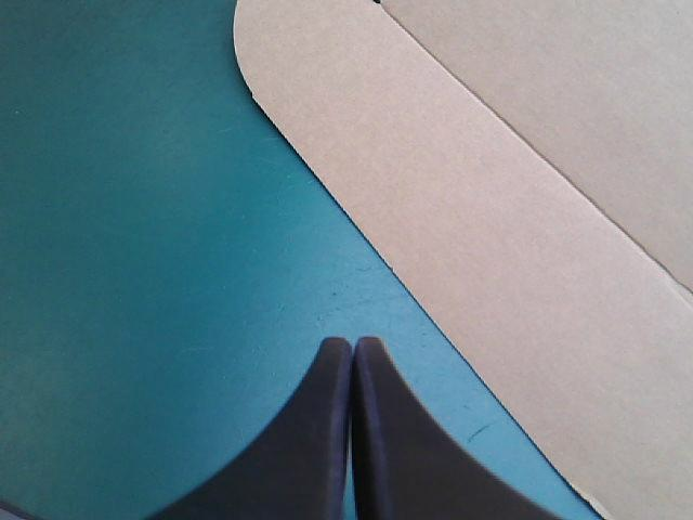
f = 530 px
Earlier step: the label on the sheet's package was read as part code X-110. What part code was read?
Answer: X-110
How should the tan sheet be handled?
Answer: Grip it gently by an edge and keep it flat so it doesn't bend or crease.
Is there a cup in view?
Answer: No, there is no cup in view.
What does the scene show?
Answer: Flat tan pieces that look like cardboard lie on a smooth teal surface. A narrow gap runs between two tan areas on the right. The dark tips of a gripper point in from the bottom edge.
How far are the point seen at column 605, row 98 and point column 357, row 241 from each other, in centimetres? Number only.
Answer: 18.2
